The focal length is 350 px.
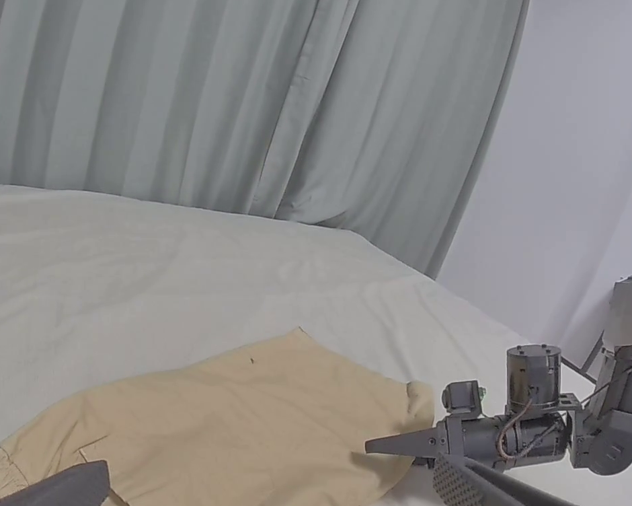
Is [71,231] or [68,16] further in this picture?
[68,16]

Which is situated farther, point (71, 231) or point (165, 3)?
point (165, 3)

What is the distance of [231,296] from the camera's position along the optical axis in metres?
0.615

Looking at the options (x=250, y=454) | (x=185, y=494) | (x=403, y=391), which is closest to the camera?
(x=185, y=494)

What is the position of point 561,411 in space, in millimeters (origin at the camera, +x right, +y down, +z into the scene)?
(259, 154, 302)

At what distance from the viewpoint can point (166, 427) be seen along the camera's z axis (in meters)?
0.267

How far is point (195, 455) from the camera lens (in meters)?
0.242

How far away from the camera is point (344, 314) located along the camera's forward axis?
0.722 m

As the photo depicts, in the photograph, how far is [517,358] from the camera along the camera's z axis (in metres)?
0.307

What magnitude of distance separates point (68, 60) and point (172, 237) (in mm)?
625

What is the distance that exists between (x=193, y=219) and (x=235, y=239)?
18.4 cm

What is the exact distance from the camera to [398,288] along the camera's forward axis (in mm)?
1071

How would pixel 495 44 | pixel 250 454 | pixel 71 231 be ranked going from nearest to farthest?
1. pixel 250 454
2. pixel 71 231
3. pixel 495 44

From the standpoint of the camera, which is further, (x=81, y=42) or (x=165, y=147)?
(x=165, y=147)

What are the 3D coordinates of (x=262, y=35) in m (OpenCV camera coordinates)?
(-0.166, -0.764, 1.119)

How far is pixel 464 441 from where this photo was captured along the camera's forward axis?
0.985ft

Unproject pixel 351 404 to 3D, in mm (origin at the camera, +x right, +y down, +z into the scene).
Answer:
(50, 193, 427)

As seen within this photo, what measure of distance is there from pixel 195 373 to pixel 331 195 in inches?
50.55

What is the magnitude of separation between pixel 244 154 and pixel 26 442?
125.7 cm

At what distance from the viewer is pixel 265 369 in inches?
17.01

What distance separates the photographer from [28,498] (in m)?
0.046

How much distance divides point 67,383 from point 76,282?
0.765 ft

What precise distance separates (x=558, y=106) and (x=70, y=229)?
96.48 inches
